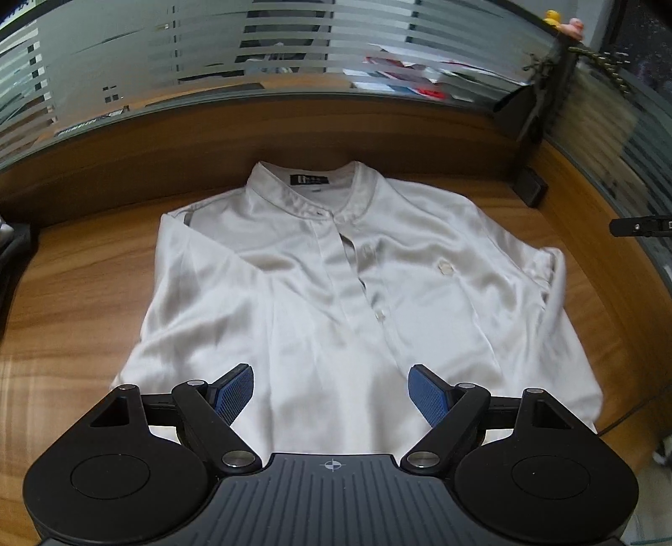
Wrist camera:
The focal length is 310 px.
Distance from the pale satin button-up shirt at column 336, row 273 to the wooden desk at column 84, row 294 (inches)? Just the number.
12.0
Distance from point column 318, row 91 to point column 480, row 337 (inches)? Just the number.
14.1
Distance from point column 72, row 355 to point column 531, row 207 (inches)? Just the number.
29.0
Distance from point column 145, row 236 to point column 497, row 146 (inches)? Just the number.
23.0
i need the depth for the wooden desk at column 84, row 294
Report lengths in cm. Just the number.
28.1
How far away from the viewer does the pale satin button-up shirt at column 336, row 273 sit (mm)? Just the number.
347
